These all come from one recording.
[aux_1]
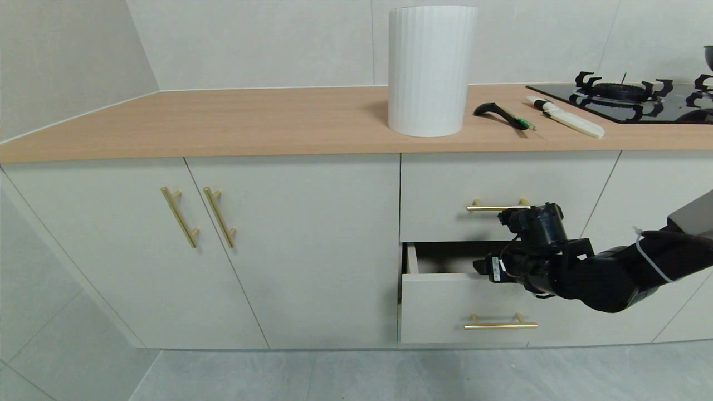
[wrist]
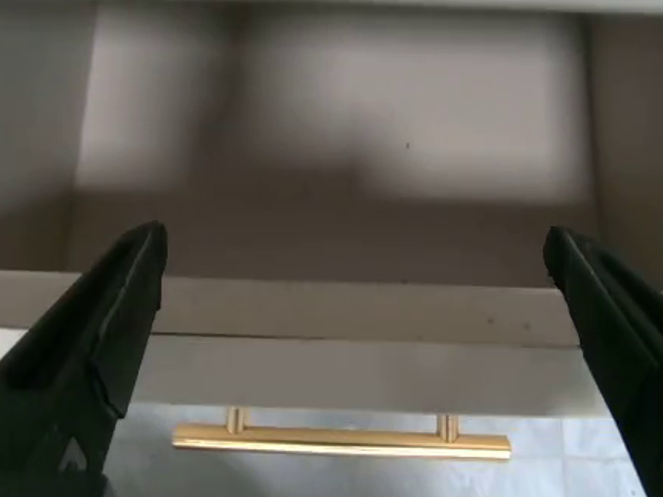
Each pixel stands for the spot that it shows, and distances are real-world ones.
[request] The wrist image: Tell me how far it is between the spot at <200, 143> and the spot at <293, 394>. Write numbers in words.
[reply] twenty-one centimetres
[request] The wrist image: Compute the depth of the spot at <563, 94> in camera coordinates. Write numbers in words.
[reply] thirty centimetres
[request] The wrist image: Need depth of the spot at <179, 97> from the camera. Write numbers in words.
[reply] thirty-one centimetres
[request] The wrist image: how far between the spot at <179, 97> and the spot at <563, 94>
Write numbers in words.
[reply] twenty-three centimetres
